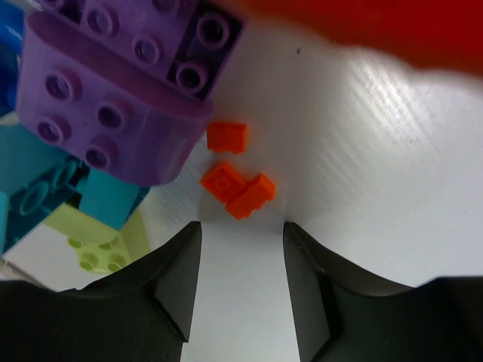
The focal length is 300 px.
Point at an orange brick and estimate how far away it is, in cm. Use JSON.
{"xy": [223, 182], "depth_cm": 13.8}
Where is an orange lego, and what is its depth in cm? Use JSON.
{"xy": [227, 137], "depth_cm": 12.3}
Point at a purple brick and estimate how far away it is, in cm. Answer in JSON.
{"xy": [89, 103], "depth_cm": 8.8}
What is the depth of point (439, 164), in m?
0.121
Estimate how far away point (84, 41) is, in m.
0.091
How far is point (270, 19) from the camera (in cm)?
10.2
